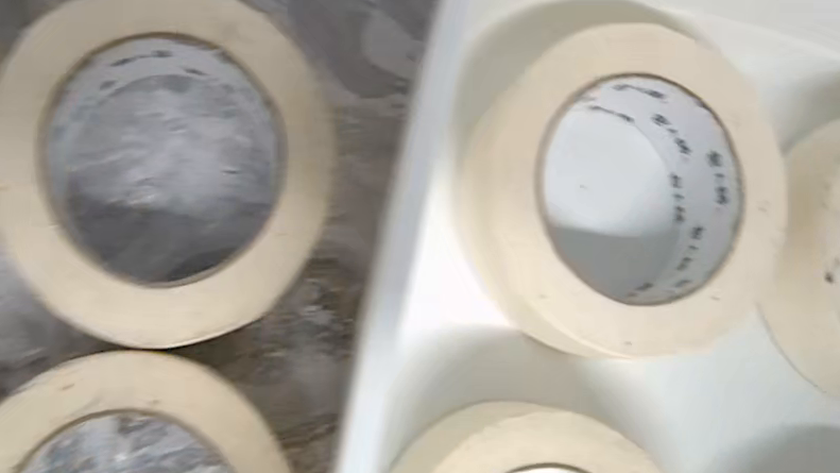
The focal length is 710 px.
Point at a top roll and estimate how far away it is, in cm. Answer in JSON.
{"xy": [638, 78], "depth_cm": 26.4}
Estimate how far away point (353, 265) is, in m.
0.279
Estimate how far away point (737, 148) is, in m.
0.266
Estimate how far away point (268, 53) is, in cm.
24.4
